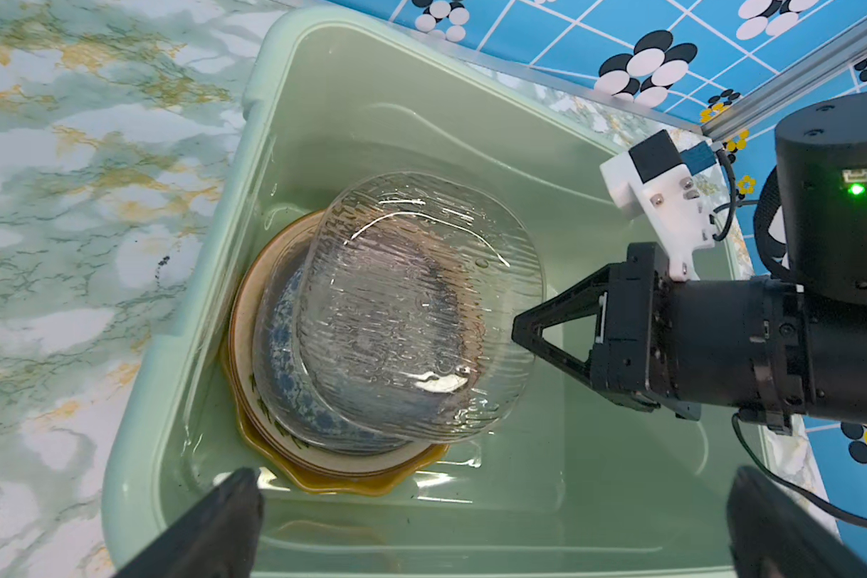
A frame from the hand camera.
Question: What lateral offset do the fingertips have to make up to be aligned with the green plastic bin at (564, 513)? Give it in cm. No need to be exact. Use a full sentence.
Answer: The left/right gap between the gripper fingers and the green plastic bin measures 7cm to the right.

Question: In gripper-forward terms, how far away is the green plastic bin from the tips? Give it in cm. No need to be exact. Use a full sentence.
Answer: Along the tool axis, the green plastic bin sits beyond the tool tip by 21cm.

Question: How much up or down, in tool terms, separates the jaws' aim from the green plastic bin? Give it in cm. No need to be exact. Use a full sentence.
Answer: The TCP, moving up or down in the tool frame to center on the green plastic bin, needs to go 33cm down.

